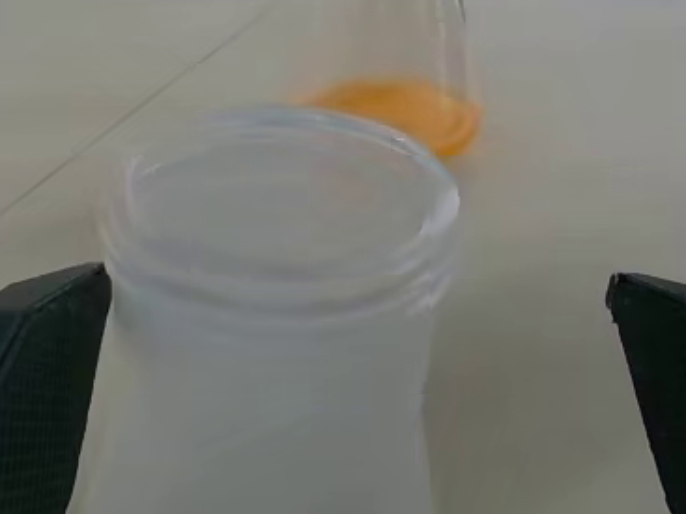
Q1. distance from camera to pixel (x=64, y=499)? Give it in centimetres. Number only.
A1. 8.0

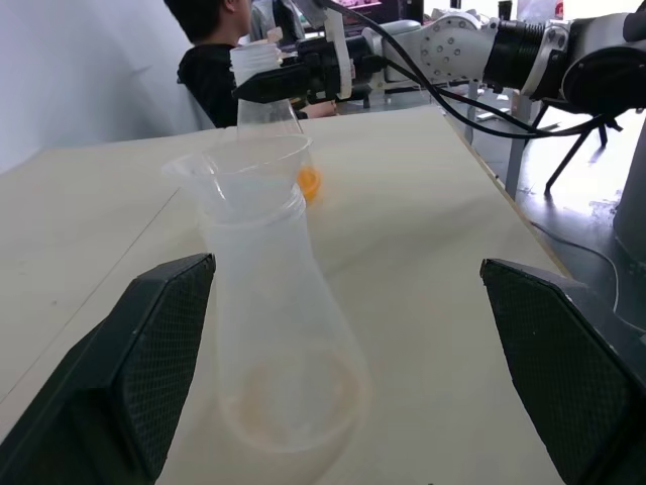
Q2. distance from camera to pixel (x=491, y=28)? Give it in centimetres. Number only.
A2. 32.2

